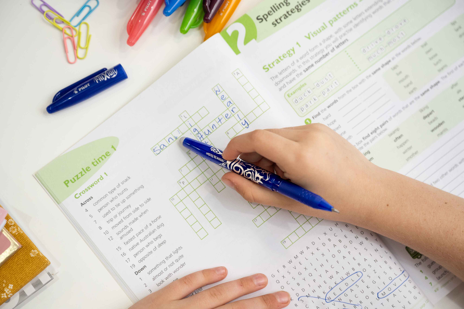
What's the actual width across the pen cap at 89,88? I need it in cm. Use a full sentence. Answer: The breadth of the pen cap at 89,88 is about 1.2 cm.
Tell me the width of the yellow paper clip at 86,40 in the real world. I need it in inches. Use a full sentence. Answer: A gripper closing on the yellow paper clip at 86,40 needs an opening of about 0.4 in.
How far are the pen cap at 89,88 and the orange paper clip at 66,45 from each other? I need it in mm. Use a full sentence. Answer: From the pen cap at 89,88 to the orange paper clip at 66,45 it is 39 mm.
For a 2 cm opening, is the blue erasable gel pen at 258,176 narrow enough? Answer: yes
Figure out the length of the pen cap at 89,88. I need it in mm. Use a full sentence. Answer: The longest side of the pen cap at 89,88 is approximately 63 mm.
